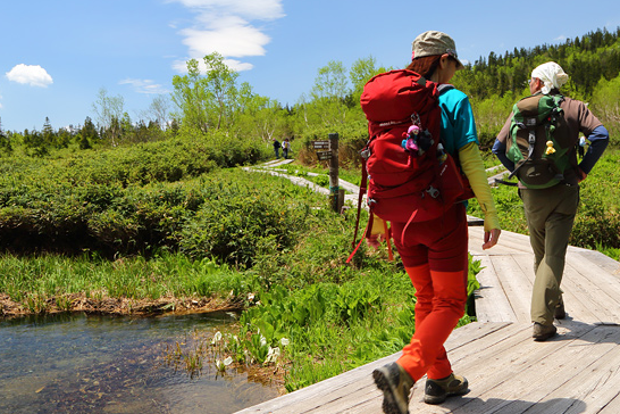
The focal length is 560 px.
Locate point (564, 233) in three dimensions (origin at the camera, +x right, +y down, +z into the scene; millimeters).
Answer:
(1883, 196, 4026)

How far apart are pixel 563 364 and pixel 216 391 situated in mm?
3398

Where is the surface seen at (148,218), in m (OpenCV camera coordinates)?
(-3.40, 0.22, 12.18)

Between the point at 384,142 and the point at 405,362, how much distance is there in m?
1.06

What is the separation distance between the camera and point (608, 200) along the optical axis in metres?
9.87

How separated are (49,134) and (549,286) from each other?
175ft

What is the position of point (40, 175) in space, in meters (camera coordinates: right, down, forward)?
(-7.57, -0.92, 16.35)

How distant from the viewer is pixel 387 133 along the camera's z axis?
267cm

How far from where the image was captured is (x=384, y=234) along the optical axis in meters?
3.18

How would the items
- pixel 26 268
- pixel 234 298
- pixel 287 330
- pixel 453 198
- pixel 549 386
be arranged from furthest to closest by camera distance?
pixel 26 268
pixel 234 298
pixel 287 330
pixel 549 386
pixel 453 198

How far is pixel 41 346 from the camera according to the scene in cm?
752

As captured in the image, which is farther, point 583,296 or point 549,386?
point 583,296

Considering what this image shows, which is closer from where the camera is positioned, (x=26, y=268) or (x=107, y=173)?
(x=26, y=268)

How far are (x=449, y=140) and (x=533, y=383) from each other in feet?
5.52

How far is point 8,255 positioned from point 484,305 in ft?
34.5

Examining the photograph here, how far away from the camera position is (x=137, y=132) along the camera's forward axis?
47.6 meters

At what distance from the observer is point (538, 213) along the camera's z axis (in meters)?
4.07

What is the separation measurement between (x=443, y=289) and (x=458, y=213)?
39 cm

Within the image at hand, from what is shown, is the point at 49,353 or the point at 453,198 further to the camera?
the point at 49,353

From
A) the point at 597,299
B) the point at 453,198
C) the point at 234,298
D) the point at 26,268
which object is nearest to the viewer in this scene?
the point at 453,198

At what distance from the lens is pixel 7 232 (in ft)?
41.8

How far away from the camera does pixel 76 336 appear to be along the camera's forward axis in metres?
7.93

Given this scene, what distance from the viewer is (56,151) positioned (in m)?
37.9
